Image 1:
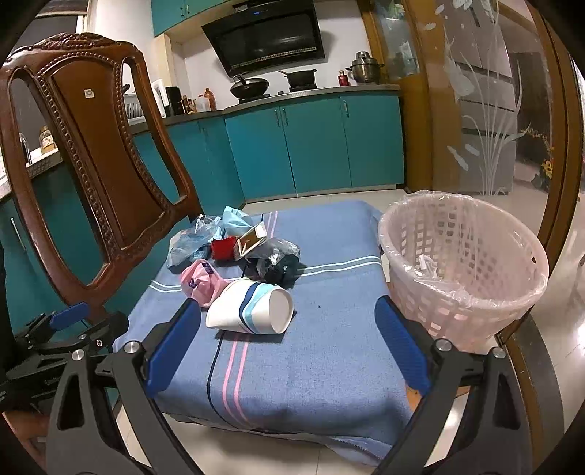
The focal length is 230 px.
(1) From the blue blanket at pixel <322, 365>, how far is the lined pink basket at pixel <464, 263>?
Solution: 36.6 centimetres
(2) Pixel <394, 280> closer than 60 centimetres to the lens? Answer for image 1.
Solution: yes
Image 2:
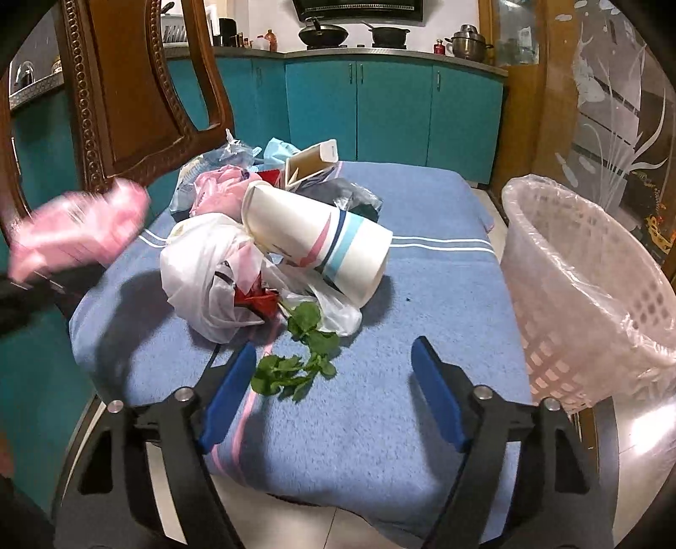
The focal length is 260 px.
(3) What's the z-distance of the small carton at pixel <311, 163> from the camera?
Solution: 17.4 centimetres
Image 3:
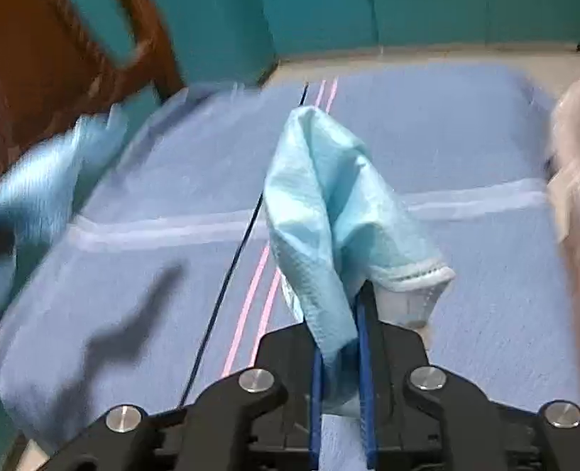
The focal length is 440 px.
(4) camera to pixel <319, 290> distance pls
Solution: 10.2 centimetres
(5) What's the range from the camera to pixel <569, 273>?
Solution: 21.1 centimetres
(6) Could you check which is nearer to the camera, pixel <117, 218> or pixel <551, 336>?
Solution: pixel <551, 336>
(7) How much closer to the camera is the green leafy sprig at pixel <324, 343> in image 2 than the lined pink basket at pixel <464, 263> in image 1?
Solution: 20.5 centimetres
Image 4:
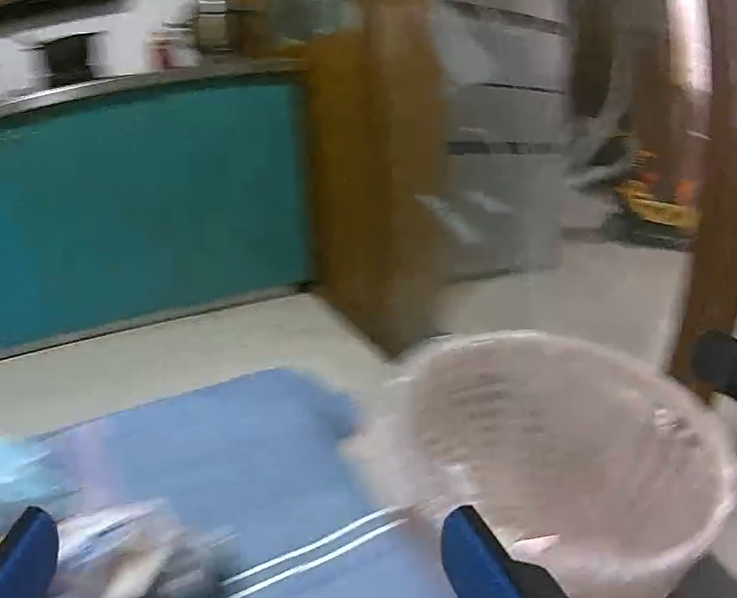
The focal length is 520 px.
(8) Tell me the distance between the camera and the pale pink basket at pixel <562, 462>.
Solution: 47.4 centimetres
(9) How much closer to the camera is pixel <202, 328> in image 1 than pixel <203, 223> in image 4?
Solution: 125.8 centimetres
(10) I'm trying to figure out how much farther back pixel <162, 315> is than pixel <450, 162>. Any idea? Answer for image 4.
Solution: 53.7 centimetres
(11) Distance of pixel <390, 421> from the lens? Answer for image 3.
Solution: 7.2 centimetres
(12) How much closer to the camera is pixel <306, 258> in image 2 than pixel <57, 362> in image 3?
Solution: 12.4 centimetres
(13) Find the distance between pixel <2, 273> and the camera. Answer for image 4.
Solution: 125.0 centimetres
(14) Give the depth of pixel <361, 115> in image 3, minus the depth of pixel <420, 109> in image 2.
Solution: -77.8 centimetres
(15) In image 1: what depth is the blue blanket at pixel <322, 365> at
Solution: 19.6 centimetres
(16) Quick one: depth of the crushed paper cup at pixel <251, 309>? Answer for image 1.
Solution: 22.7 centimetres
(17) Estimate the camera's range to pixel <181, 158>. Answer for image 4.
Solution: 142.4 centimetres
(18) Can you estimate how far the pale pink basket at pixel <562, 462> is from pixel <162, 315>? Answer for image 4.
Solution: 138.0 centimetres
